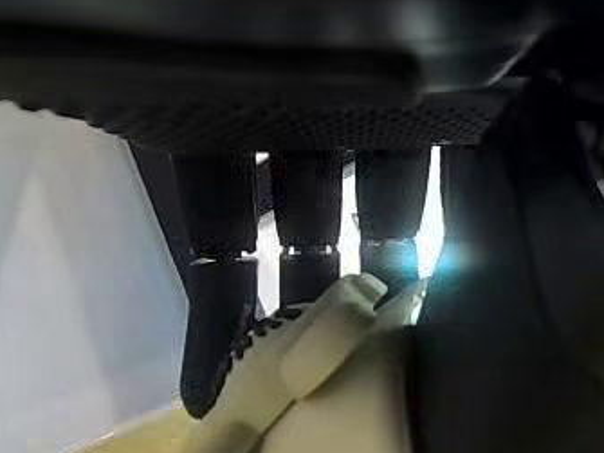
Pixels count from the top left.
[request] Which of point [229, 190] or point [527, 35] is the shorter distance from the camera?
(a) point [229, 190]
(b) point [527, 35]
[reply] (b) point [527, 35]
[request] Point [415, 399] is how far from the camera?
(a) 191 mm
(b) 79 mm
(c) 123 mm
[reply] (b) 79 mm
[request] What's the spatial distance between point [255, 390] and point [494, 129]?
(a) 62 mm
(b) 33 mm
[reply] (a) 62 mm
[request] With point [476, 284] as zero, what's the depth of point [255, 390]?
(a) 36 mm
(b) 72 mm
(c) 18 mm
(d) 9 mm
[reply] (a) 36 mm
